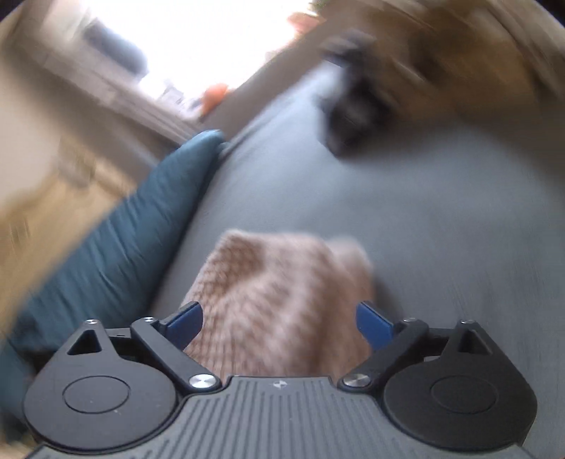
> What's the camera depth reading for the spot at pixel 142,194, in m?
0.7 m
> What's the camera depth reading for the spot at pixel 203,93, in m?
1.5 m
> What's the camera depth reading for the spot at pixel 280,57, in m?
1.3 m
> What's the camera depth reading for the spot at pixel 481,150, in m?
0.2 m
